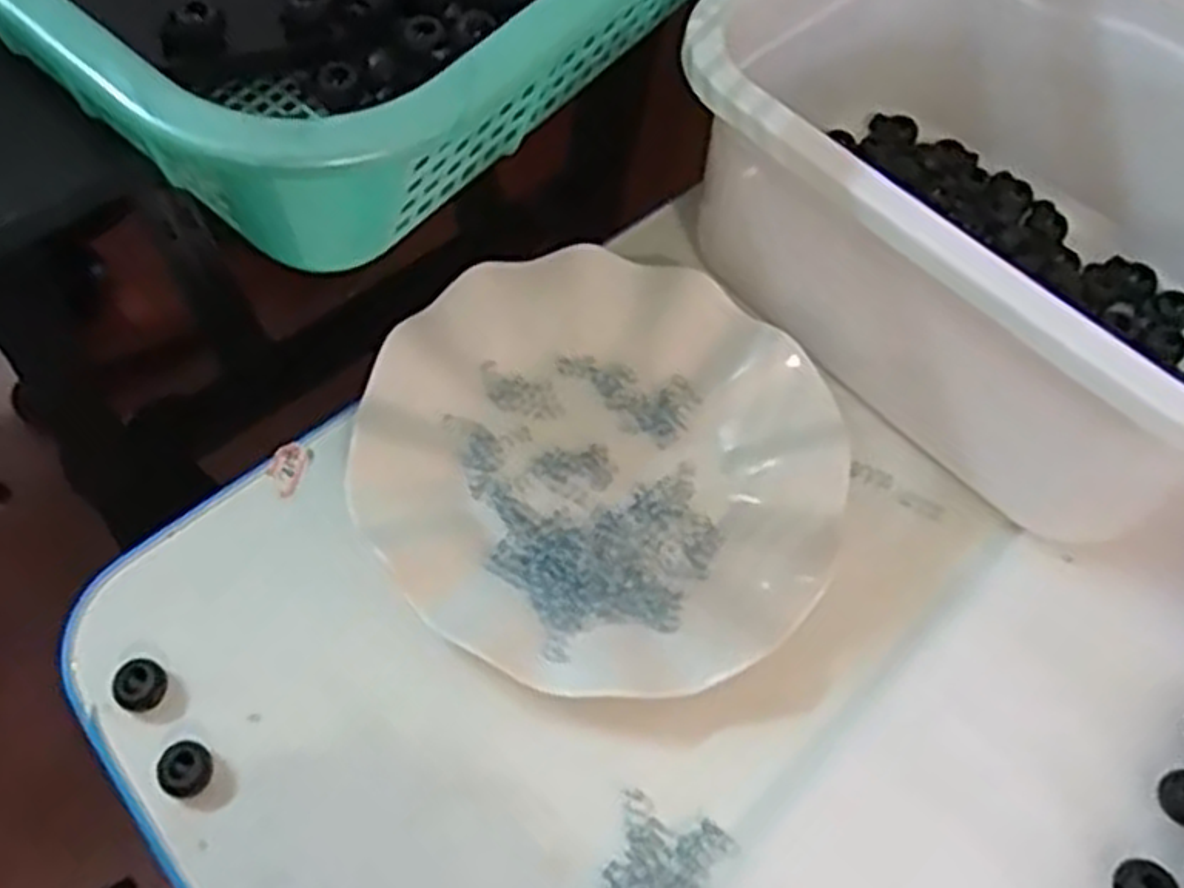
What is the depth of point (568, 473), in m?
0.404
